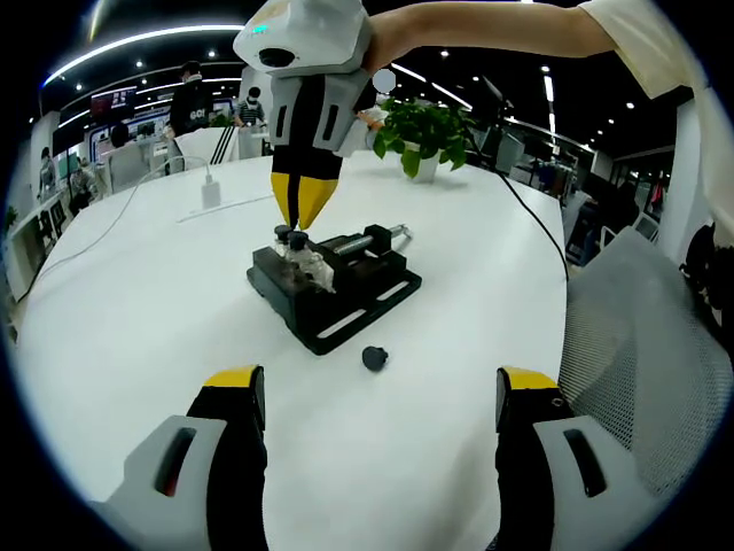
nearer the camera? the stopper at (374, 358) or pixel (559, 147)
The stopper at (374, 358)

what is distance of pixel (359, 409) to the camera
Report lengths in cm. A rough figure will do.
14 cm

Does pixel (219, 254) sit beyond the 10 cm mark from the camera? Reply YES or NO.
YES

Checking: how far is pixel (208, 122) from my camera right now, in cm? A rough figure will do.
158 cm

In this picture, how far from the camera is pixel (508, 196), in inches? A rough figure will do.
35 in

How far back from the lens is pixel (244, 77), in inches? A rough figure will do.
136 in

